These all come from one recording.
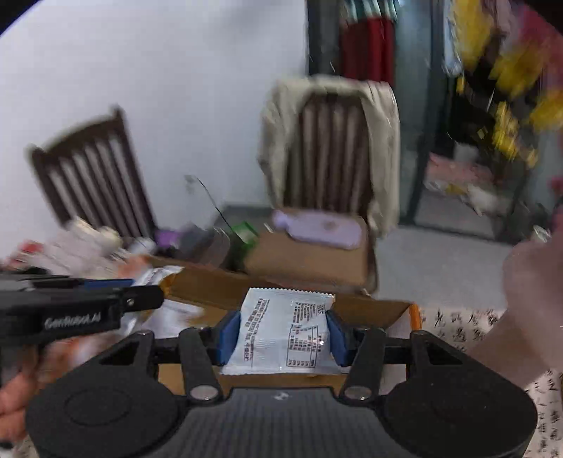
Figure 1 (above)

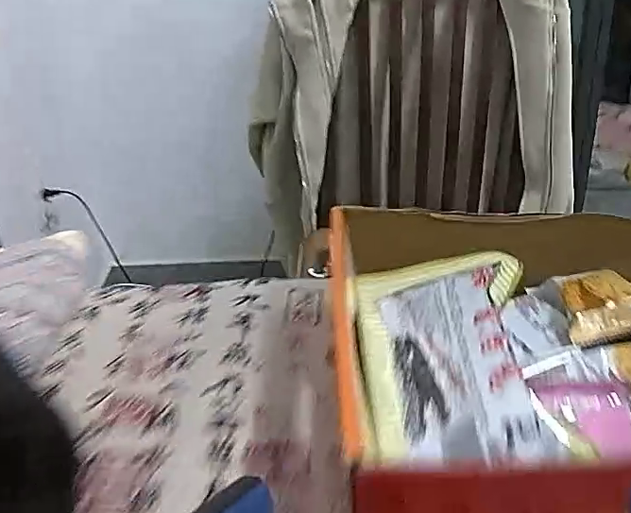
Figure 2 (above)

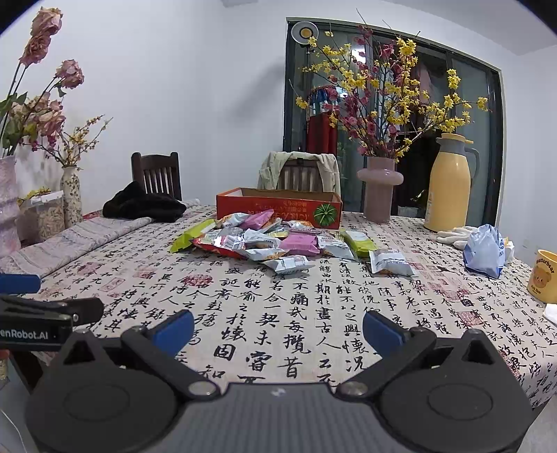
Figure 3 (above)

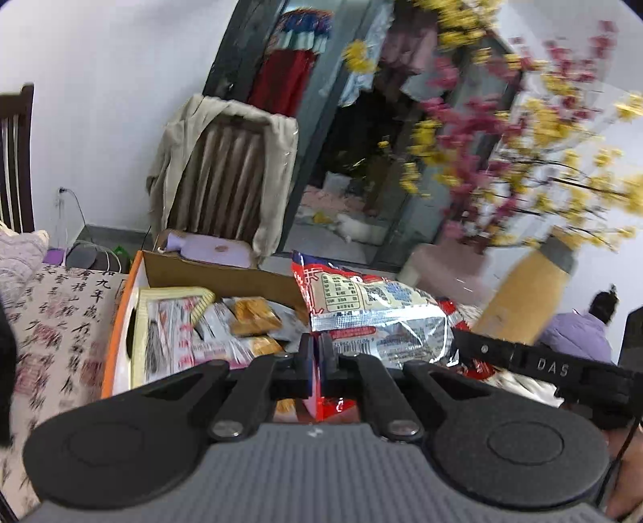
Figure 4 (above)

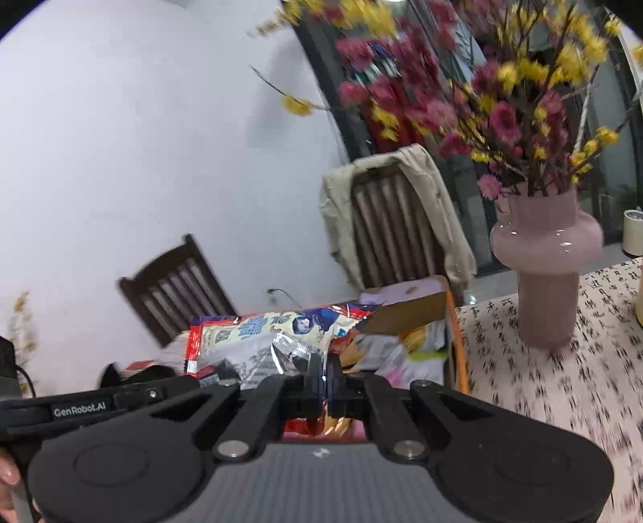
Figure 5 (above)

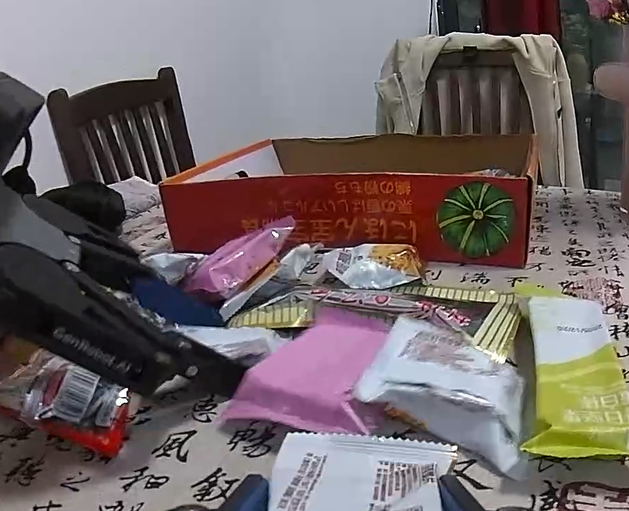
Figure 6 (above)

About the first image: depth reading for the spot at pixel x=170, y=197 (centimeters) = 115.2
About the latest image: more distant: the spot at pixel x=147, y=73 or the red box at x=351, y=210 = spot at pixel x=147, y=73
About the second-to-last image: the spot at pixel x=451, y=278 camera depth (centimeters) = 110.4
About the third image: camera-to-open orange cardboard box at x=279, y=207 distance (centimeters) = 63.0
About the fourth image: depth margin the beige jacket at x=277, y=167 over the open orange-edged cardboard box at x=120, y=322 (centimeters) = 81.4
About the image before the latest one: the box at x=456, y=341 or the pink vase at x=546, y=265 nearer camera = pink vase
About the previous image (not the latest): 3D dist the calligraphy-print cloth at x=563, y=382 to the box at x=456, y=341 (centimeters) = 14.7
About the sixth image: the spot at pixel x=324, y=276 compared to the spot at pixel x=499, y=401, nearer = spot at pixel x=499, y=401
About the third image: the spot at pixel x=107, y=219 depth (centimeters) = 61.5
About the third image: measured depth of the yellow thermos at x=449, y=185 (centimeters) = 60.6
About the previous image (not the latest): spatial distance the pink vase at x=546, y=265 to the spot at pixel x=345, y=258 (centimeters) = 97.4
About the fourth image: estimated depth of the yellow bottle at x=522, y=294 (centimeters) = 47.1
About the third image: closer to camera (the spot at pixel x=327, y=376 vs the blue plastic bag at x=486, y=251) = spot at pixel x=327, y=376
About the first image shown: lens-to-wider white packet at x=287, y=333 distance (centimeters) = 12.0
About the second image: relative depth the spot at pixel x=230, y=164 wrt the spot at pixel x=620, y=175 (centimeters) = -97.7
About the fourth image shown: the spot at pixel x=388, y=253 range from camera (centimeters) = 249.4
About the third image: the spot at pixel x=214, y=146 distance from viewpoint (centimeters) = 193.9
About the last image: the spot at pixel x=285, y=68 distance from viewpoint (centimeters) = 183.2
